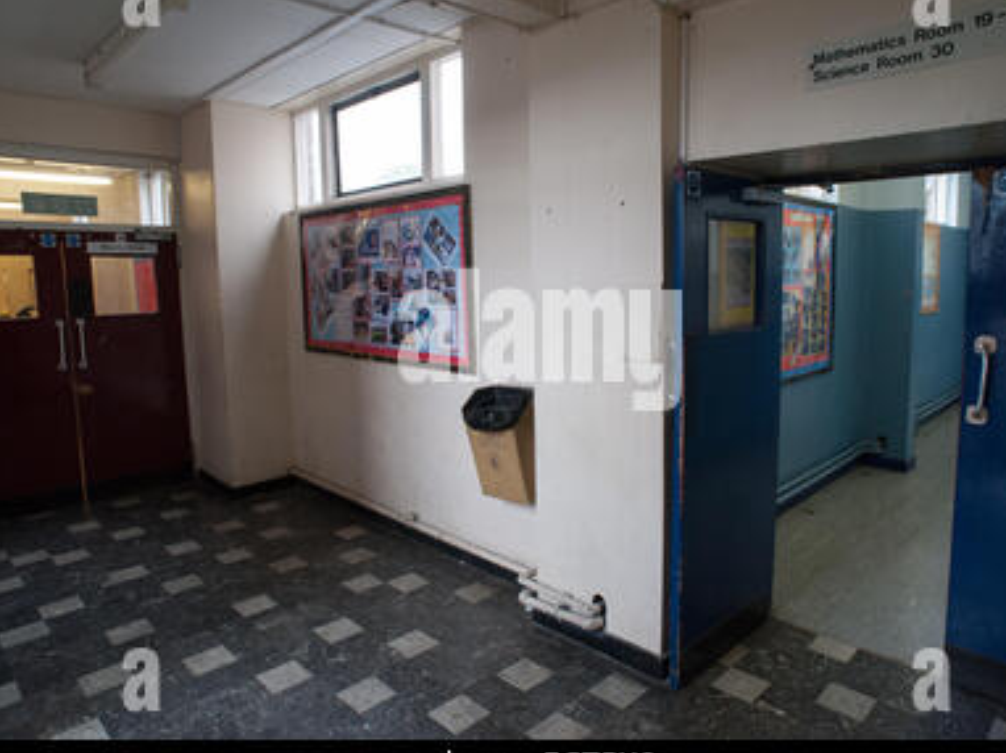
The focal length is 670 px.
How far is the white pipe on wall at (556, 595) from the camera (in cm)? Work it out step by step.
Edges: (518, 582), (606, 606)
Real span ≈ 39.4 cm
Span in pixels = √((606 - 518)² + (606 - 582)²) = 91 px
Depth = focal length × real span / span in pixels = 670 × 39.4 / 91 = 290.1 cm
